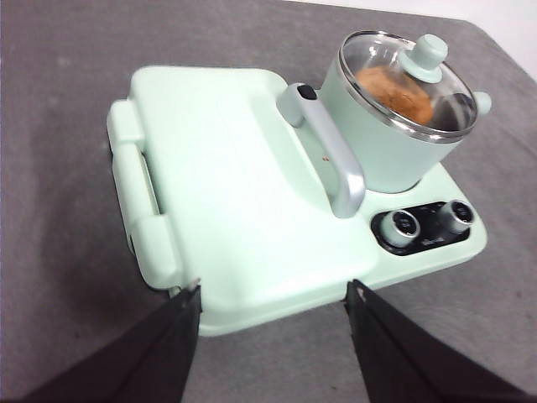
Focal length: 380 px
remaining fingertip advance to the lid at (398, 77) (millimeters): 299
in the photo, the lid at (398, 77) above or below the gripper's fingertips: above
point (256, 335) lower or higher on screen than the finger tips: lower
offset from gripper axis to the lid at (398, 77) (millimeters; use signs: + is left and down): (-123, -53)
